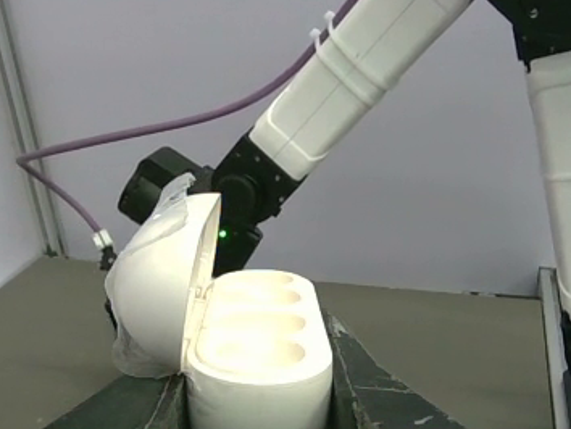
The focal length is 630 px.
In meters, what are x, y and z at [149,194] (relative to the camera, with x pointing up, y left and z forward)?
(0.017, 0.115, 0.530)

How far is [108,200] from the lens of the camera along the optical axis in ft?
3.128

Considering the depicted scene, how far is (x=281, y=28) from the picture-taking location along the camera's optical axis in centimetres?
77.6

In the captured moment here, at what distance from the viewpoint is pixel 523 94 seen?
0.731 meters

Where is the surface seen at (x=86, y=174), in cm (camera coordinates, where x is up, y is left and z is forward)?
(5.9, 30.2, 94.5)

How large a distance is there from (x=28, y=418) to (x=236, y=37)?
50.3 centimetres

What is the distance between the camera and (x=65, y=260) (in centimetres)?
93.5

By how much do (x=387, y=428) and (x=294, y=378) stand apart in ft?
0.064

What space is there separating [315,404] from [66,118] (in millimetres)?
892

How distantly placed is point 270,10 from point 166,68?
0.533 feet

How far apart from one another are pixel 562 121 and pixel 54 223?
797 mm

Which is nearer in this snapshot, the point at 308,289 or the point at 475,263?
the point at 308,289

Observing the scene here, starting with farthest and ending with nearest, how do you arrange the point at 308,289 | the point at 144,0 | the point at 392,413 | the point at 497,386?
the point at 144,0 → the point at 497,386 → the point at 308,289 → the point at 392,413

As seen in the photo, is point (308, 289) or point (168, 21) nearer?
point (308, 289)

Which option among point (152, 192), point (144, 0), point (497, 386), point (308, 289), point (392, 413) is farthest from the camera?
point (144, 0)

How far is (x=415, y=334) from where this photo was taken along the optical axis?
70.5 cm

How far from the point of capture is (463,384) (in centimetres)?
62.0

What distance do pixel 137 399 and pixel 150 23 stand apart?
0.794 metres

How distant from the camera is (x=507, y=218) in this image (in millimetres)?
793

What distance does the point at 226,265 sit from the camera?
53.3 cm

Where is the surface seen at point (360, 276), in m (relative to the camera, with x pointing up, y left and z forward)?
(-0.087, -0.104, 0.881)

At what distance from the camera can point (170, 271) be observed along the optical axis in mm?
104

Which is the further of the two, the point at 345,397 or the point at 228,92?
the point at 228,92
